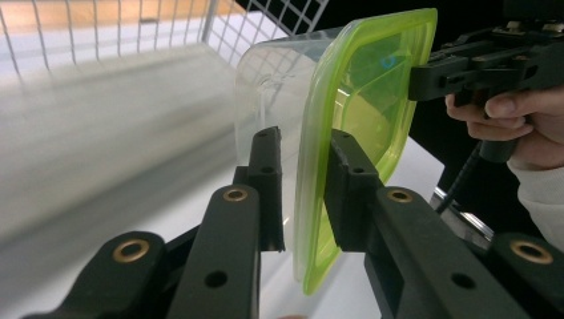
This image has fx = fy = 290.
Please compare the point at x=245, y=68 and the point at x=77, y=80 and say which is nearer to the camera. point at x=245, y=68
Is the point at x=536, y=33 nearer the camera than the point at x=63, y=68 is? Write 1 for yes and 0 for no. 1
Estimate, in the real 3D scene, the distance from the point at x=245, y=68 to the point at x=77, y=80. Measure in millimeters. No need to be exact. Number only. 235
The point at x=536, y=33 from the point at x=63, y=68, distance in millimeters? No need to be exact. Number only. 430
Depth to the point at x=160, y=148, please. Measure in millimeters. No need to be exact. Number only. 298
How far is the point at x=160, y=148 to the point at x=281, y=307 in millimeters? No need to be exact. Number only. 197
